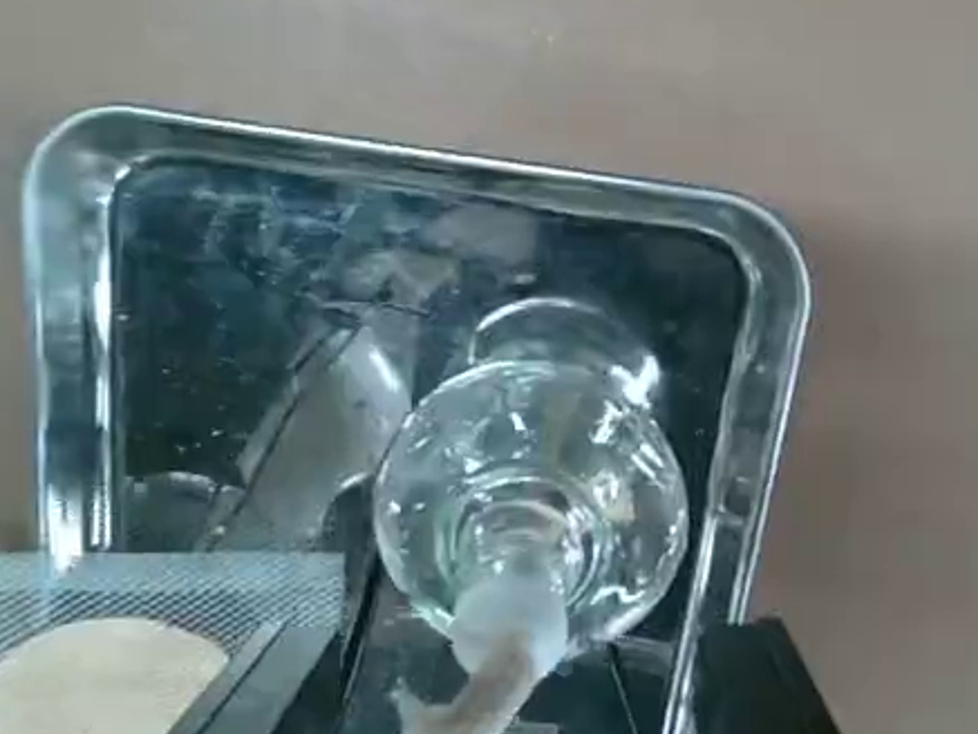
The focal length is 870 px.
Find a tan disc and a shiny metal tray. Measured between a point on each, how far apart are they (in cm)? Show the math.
Tan disc: pixel (92, 688), depth ≈ 25.7 cm
Shiny metal tray: pixel (251, 292), depth ≈ 24.6 cm
Difference in the image plane ≈ 12.9 cm
Depth difference = 25.7 − 24.6 = 1.1 cm
Distance = √(difference in the image plane² + depth difference²) = √(12.9² + 1.1²) = 12.9 cm
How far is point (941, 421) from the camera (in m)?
0.25
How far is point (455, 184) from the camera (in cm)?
23.4
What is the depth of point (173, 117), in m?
0.21
